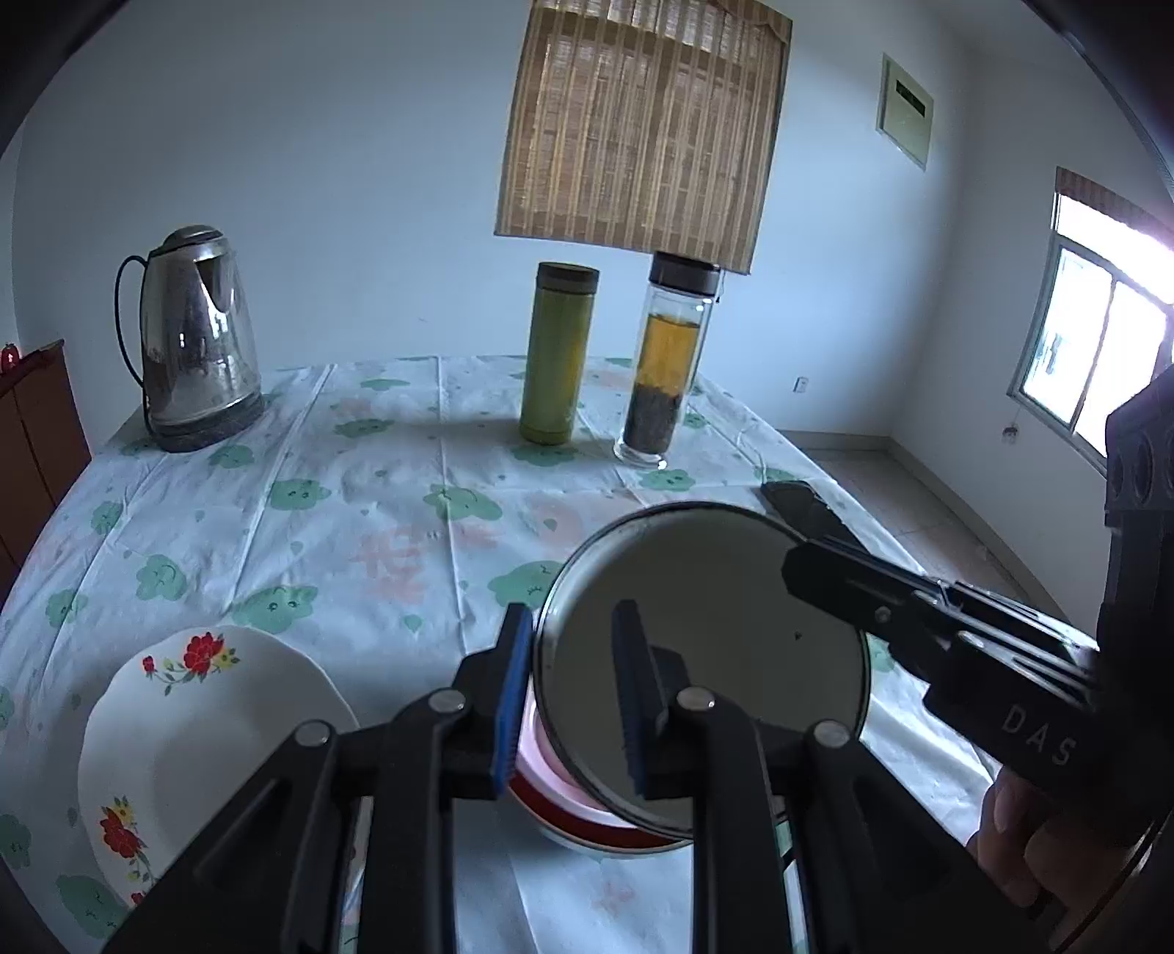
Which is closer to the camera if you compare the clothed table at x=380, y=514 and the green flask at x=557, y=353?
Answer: The closer one is the clothed table.
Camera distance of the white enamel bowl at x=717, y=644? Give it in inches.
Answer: Around 5.7 inches.
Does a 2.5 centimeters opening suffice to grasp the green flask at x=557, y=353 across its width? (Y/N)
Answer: N
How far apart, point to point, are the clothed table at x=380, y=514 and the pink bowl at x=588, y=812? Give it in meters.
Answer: Close to 0.285 meters.
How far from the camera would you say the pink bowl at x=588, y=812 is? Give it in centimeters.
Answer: I'd estimate 13.9 centimeters.
